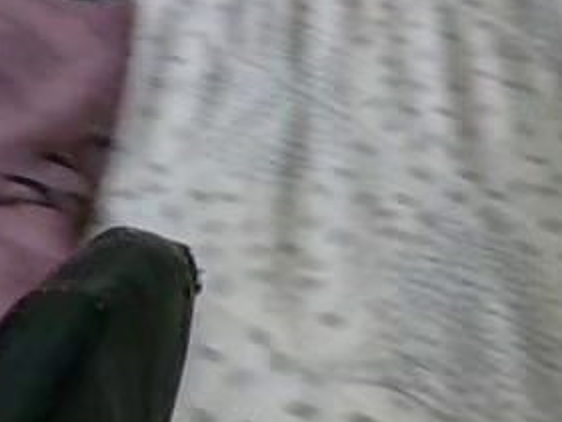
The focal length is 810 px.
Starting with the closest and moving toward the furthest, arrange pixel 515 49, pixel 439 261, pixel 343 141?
pixel 439 261 → pixel 343 141 → pixel 515 49

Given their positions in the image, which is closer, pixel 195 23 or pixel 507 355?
pixel 507 355

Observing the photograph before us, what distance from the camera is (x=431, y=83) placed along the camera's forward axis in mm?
351

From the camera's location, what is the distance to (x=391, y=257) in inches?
11.35

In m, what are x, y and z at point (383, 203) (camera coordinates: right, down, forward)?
(0.039, -0.003, 0.305)

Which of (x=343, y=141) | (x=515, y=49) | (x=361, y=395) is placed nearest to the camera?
(x=361, y=395)

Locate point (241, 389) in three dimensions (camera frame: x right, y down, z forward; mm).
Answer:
(-12, 55, 256)

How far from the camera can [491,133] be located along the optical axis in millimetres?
329

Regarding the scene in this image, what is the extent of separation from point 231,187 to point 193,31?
0.10 metres

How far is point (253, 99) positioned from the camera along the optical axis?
0.35m

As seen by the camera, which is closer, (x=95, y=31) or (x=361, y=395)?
(x=361, y=395)

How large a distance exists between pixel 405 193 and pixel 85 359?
24.7 cm

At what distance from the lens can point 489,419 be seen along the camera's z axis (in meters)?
0.24

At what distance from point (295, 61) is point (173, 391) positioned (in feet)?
0.91

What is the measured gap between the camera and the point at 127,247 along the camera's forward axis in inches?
3.49

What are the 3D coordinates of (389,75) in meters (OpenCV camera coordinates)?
(0.048, -0.060, 0.356)

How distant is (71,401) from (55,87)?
0.873 feet

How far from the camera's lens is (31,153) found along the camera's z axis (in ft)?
0.98

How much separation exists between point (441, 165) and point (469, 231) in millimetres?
35

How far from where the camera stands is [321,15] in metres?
0.39

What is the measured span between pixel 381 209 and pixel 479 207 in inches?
1.47

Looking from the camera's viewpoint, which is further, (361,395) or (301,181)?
(301,181)

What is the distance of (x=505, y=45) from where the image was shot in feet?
1.21
